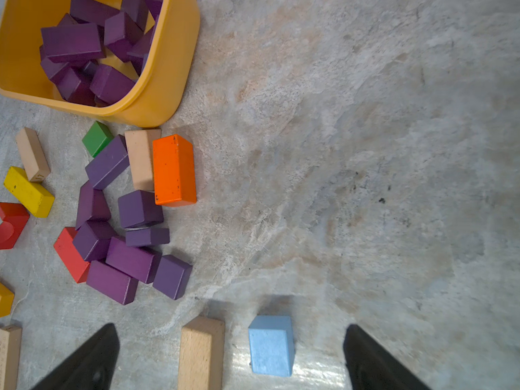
Operator: Is the tan bar to your left, gripper-wise?
Robot: Yes.
Operator: Is the red block further left than the gripper is?
Robot: Yes.
Operator: In the gripper's own frame, what's the up/down move from the current aim to the tan bar? (Unit: cm)
Robot: Down: 11.6 cm.
Operator: How far should the end effector advance along its axis to be level with the red block? (Unit: cm)
Robot: ~16.6 cm.
